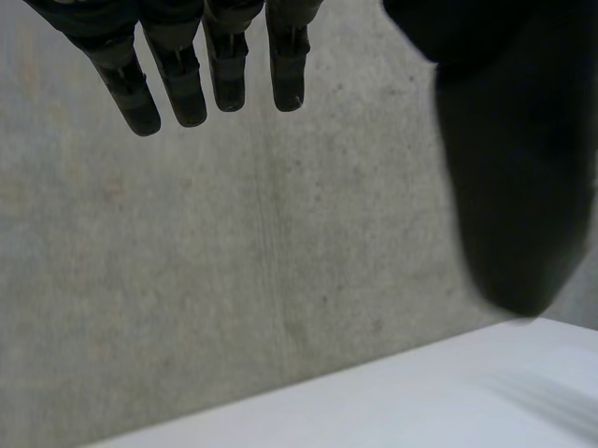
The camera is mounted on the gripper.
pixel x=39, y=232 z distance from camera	0.56m
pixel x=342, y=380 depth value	0.70m
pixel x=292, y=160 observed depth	0.70m
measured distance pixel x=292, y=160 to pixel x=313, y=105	0.12m
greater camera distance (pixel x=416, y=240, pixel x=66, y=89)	pixel x=416, y=240
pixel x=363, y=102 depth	0.76m
